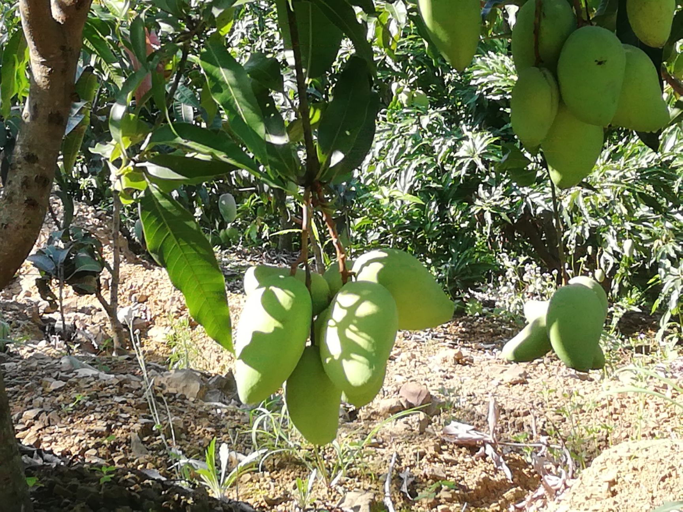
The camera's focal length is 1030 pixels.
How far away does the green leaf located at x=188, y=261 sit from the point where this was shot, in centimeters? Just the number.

101.5

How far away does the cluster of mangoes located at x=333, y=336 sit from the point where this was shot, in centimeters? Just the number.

90.0

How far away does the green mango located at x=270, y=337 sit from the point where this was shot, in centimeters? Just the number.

89.6

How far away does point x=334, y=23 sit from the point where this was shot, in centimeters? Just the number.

109.6

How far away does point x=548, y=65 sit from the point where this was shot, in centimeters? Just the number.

96.8

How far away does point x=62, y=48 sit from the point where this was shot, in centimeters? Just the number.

122.0

